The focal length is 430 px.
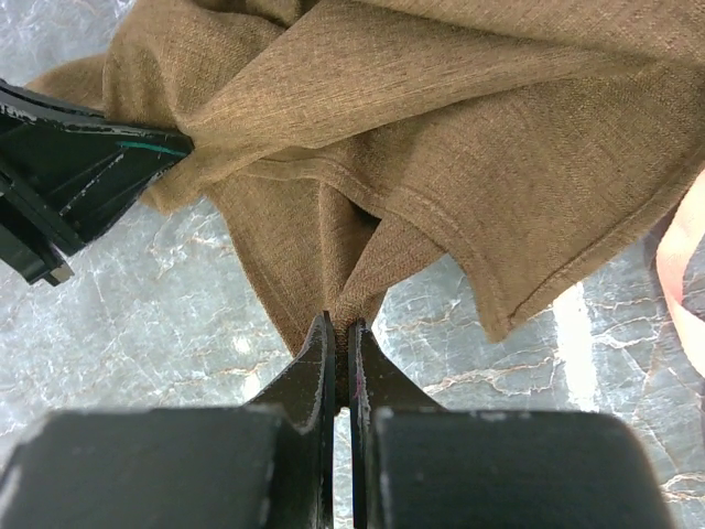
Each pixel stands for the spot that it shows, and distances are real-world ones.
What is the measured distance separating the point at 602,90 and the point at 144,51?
0.640 feet

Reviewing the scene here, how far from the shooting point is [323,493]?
0.060 meters

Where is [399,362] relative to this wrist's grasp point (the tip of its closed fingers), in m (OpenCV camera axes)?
(0.029, 0.032, 0.087)

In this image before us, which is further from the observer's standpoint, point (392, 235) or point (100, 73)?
point (100, 73)

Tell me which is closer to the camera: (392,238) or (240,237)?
(392,238)

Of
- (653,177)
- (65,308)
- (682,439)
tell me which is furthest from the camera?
(65,308)

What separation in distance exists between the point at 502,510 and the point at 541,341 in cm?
19.7

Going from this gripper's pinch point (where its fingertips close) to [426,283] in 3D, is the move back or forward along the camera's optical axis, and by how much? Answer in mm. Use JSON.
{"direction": "forward", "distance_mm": 74}

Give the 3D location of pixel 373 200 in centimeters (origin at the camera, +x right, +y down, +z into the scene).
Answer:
(1.0, -2.9, 18.9)

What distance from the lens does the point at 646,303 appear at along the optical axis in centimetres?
19.0

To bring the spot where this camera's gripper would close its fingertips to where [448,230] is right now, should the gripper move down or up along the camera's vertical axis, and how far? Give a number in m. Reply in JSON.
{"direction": "up", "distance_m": 0.034}

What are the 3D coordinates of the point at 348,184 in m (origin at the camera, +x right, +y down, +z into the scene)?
(-0.001, -0.036, 0.193)

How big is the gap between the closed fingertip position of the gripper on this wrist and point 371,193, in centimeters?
6.8

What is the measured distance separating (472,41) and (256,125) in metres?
0.096

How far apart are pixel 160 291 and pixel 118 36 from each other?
5.99 inches

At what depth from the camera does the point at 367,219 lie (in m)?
0.195

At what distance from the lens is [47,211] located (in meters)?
0.188

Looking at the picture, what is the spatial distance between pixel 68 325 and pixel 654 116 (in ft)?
1.252

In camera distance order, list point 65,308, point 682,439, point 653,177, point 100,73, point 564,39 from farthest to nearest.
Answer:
point 65,308 > point 100,73 > point 682,439 > point 653,177 > point 564,39

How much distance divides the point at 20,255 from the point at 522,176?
208 mm

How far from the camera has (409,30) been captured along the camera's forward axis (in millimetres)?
168

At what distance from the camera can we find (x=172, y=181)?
0.250 metres

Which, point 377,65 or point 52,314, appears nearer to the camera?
point 377,65

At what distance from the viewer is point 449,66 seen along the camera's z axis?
0.530 feet

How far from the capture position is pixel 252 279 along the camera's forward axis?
23.4 centimetres

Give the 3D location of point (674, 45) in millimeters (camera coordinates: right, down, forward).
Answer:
(103, -70, 135)

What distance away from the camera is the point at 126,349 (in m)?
0.308
